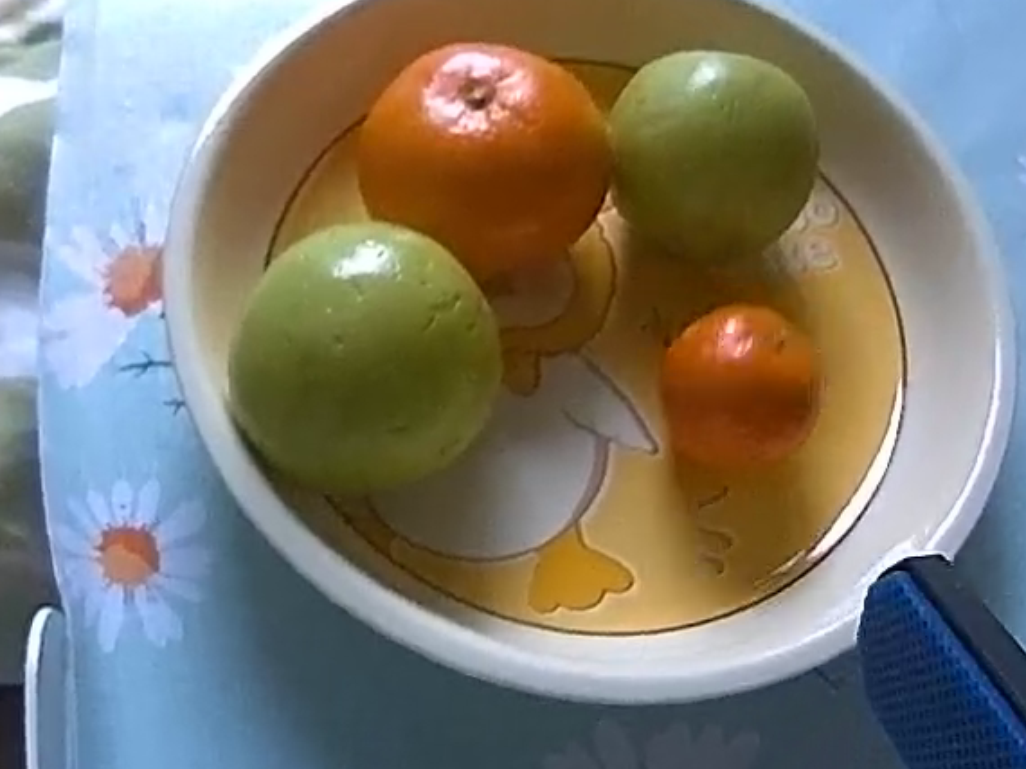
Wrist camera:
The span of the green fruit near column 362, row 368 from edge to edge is 5.2 cm.
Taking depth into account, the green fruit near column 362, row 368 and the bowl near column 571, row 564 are 6.9 cm apart.
